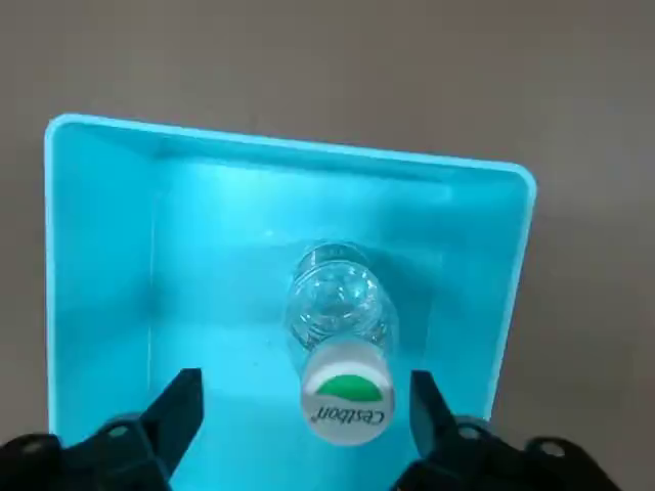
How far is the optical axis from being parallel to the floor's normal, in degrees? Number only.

9

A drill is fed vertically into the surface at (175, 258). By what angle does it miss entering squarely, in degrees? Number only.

1

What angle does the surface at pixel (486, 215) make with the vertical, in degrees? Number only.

5

